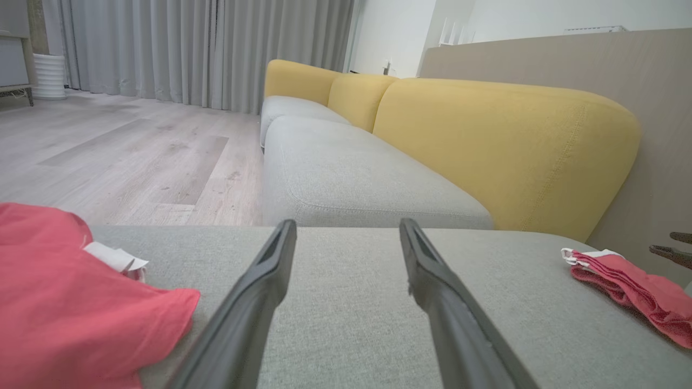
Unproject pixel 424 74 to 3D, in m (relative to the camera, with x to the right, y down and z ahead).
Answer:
(0.499, -0.847, 1.673)

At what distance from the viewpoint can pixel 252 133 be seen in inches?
92.16

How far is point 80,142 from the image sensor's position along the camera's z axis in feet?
4.53

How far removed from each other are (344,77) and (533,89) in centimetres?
176.5

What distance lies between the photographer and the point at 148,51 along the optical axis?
105.54 inches

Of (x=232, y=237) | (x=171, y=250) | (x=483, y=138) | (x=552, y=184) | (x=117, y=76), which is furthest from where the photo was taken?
(x=117, y=76)

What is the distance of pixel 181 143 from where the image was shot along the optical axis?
1.70 meters

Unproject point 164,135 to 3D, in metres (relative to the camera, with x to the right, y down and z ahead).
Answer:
(-1.230, -0.486, 1.762)

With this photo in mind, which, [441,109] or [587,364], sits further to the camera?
[441,109]

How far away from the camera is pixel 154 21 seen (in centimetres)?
256.2

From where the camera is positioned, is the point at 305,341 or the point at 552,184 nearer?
the point at 305,341

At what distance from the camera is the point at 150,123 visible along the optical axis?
197.6 centimetres

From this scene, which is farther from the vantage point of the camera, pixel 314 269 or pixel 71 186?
pixel 71 186

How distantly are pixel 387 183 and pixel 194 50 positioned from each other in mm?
3185

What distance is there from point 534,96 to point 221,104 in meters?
3.22

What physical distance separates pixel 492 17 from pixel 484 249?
1.70m

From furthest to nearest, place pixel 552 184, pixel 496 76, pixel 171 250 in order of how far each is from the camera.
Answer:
pixel 496 76 > pixel 552 184 > pixel 171 250

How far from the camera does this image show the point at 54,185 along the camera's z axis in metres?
0.96

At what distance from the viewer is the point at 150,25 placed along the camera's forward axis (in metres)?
2.58

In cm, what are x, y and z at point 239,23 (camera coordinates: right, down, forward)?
(-115.0, -199.0, 279.1)

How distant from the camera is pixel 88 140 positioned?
143.3 centimetres

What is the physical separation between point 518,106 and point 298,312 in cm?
80.4

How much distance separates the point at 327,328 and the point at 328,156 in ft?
1.95
